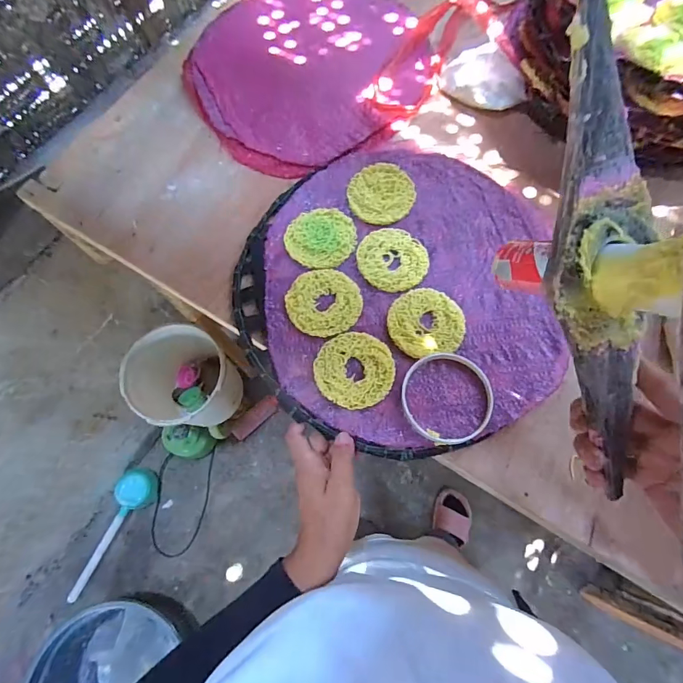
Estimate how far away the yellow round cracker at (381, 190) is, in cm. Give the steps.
Edges: (346, 194), (416, 194)
Actual size ≈ 8.4 cm
Size in the image = 416 − 346 = 70 px
Focal length ≈ 400 px
Depth = focal length × actual size ÷ size in the image = 400 × 8.4 ÷ 70 = 48.0 cm
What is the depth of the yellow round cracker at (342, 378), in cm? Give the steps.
Edges: (312, 371), (395, 371)
Actual size ≈ 8.5 cm
Size in the image = 395 − 312 = 83 px
Depth = focal length × actual size ÷ size in the image = 400 × 8.5 ÷ 83 = 41.0 cm
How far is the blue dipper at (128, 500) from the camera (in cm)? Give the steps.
Edges: (158, 480), (66, 598)
Actual size ≈ 44.2 cm
Size in the image = √((158 − 66)² + (598 − 480)²) = 150 px
Depth = focal length × actual size ÷ size in the image = 400 × 44.2 ÷ 150 = 117.9 cm
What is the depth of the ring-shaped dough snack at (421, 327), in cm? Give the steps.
Edges: (386, 323), (466, 323)
Actual size ≈ 8.5 cm
Size in the image = 466 − 386 = 80 px
Depth = focal length × actual size ÷ size in the image = 400 × 8.5 ÷ 80 = 42.5 cm
